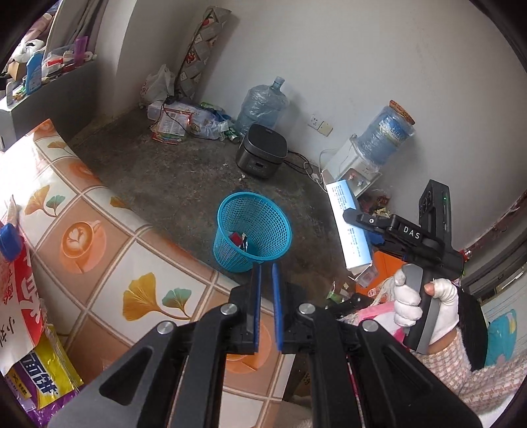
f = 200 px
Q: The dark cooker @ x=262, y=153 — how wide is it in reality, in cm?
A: Best guess: 23.2 cm.
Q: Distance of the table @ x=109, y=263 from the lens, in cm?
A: Its depth is about 16.2 cm.
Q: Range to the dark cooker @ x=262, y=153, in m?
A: About 0.952 m from the camera.
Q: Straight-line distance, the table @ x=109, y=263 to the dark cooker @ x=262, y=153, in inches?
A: They're about 35.0 in apart.
